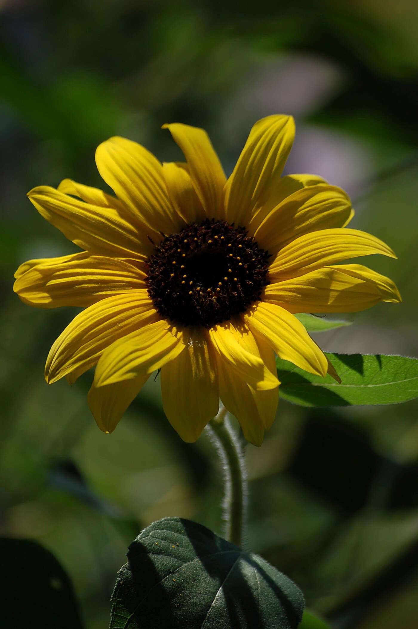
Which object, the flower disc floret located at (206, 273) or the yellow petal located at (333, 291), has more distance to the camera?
the flower disc floret
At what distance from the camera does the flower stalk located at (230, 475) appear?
23.2 centimeters
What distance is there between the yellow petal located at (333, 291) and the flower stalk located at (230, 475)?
5.9 centimeters
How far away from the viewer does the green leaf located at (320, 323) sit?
22.6 centimeters
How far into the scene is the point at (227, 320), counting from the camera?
23.3 centimeters
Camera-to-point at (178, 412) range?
21.0 centimeters
